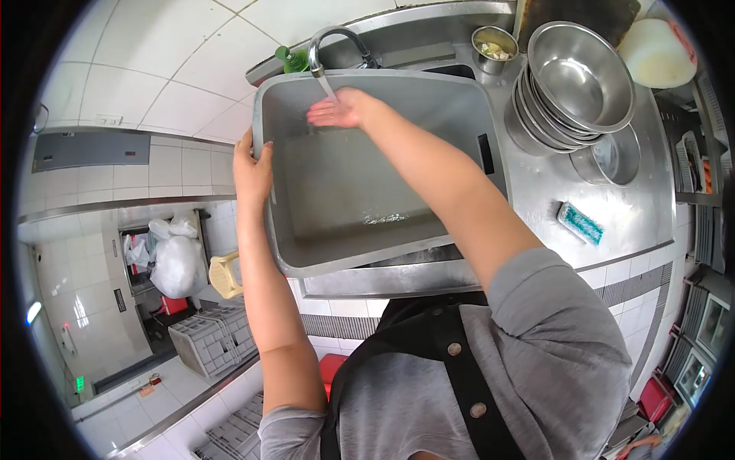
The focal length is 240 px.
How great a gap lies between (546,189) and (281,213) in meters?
0.721

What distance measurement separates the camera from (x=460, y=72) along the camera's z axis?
0.519 meters

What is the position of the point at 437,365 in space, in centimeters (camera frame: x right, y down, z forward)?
(6.6, 15.7, 22.9)

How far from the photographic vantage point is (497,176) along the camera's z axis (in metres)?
0.502

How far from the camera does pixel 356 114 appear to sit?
0.391 meters

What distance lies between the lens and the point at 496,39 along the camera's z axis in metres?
0.398

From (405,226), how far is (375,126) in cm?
36.5

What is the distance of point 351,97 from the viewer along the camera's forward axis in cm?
38.9

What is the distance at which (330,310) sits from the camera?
172.4 centimetres

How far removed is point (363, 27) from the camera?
40.7 cm

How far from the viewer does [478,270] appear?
0.240 m

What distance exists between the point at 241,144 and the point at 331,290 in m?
0.504

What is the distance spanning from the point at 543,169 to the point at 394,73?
429 mm

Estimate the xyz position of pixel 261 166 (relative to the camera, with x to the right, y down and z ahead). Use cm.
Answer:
(-17.9, -9.2, 31.9)

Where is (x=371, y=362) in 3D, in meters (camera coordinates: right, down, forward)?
(-0.011, 0.181, 0.278)

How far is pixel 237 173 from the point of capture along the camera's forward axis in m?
0.307

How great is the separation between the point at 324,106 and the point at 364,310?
58.67 inches
